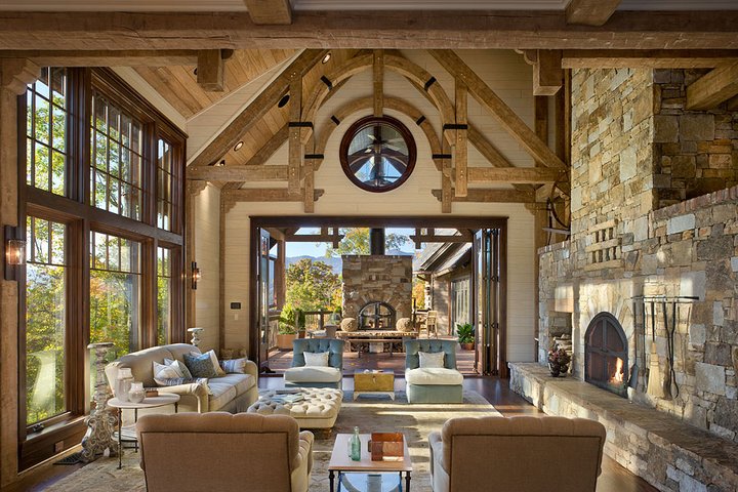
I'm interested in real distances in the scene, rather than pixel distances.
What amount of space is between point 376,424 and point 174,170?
497cm

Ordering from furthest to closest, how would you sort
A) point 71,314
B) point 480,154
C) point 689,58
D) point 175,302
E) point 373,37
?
1. point 480,154
2. point 175,302
3. point 71,314
4. point 689,58
5. point 373,37

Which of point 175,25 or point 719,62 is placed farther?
point 719,62

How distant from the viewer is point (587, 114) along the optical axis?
7500 mm

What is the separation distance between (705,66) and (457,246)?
1195 cm

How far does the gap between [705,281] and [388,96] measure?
727cm

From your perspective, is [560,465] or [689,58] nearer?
[560,465]

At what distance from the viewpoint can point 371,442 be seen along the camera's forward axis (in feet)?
15.0

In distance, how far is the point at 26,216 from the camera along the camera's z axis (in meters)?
5.31

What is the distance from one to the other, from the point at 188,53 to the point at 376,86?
6248mm

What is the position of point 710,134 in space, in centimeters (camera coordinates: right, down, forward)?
(325, -106, 584)

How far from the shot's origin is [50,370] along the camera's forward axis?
594 centimetres

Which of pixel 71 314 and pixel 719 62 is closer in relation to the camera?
pixel 719 62

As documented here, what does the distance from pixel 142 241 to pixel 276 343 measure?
859 cm

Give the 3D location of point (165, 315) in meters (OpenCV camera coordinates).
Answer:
(-2.95, 1.00, 8.92)

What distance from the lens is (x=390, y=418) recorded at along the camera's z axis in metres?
7.50

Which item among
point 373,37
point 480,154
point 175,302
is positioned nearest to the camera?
point 373,37

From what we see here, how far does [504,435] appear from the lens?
3.62 metres

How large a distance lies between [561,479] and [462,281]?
50.4ft

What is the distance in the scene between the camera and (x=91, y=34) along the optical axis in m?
4.19

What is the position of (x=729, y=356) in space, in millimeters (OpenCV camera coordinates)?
(2683, 820, 4578)

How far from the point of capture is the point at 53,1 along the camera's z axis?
405cm

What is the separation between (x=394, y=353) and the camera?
1522 cm
